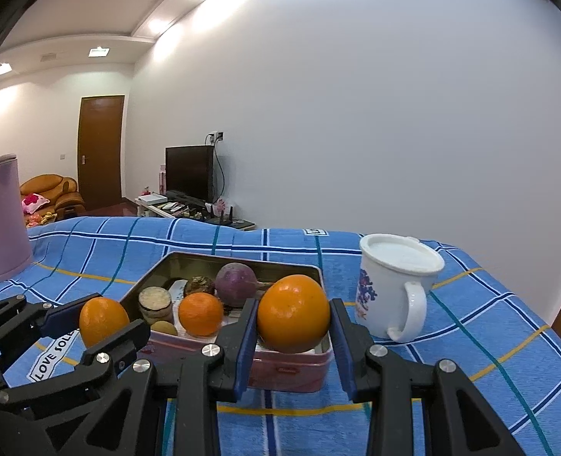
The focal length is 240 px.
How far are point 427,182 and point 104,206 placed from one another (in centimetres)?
466.0

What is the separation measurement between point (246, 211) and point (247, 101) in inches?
32.33

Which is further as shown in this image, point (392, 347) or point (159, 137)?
point (159, 137)

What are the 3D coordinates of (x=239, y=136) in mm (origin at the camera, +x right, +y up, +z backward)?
(-307, 672, -1634)

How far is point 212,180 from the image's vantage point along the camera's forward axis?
5.641 feet

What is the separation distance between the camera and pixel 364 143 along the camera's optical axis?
1.107 metres

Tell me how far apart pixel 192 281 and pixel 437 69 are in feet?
4.248

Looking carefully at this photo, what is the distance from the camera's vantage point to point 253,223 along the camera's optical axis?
66.34 inches

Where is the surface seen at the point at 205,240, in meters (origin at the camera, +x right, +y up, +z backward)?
(-0.112, -0.018, -0.343)

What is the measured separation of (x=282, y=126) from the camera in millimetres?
1395

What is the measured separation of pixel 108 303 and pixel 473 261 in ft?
1.542

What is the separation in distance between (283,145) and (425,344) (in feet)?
4.533

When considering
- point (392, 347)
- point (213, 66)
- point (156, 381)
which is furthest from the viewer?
point (213, 66)

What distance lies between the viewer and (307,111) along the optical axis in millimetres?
1269

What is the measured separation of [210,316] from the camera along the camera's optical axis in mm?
210

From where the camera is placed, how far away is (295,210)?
1449 millimetres

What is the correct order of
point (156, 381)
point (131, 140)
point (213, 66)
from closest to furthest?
1. point (156, 381)
2. point (213, 66)
3. point (131, 140)

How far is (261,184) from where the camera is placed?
1.580 meters

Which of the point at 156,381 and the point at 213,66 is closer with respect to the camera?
the point at 156,381

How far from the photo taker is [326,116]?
3.964 feet

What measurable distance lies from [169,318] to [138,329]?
0.369 ft

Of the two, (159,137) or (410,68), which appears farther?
(159,137)

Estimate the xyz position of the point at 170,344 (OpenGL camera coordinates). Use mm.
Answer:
(-88, -90, -156)
